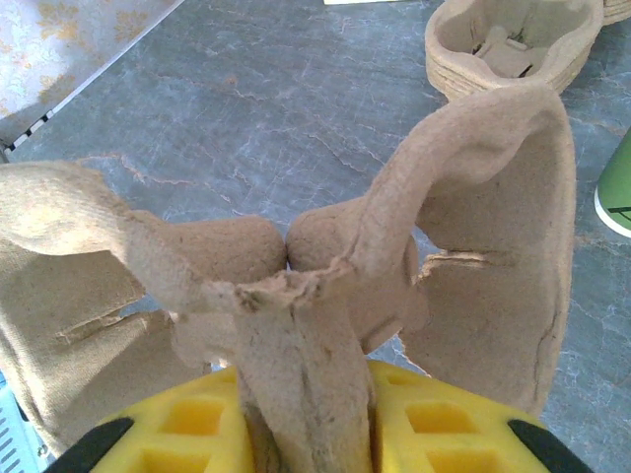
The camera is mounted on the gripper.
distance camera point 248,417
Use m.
The z-distance from the camera to point 248,417 is 0.07 m.
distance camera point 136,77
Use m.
The z-distance from the camera to point 136,77 is 0.49 m.
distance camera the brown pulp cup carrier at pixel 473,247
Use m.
The z-distance from the camera to the brown pulp cup carrier at pixel 473,247 is 0.12 m.
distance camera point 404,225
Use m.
The z-distance from the camera to point 404,225 is 0.06 m.
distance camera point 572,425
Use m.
The z-distance from the camera to point 572,425 is 0.25 m.
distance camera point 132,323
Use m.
The z-distance from the camera to point 132,323 is 0.13 m.
